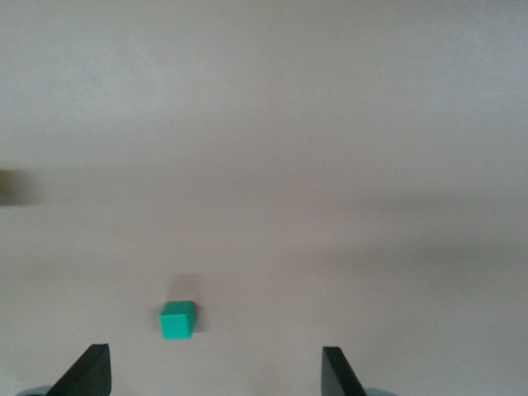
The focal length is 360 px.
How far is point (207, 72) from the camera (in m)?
0.546
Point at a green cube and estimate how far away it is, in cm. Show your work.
Position in the image: (178, 316)
Endpoints: (177, 301), (177, 338)
Apparent size = 338 - 301 = 37 px
Physical size ≈ 6.5 cm
Distance = focal length * physical size / apparent size = 360 * 6.5 / 37 = 63.2 cm
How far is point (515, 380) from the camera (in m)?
0.660
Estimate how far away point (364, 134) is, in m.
0.556
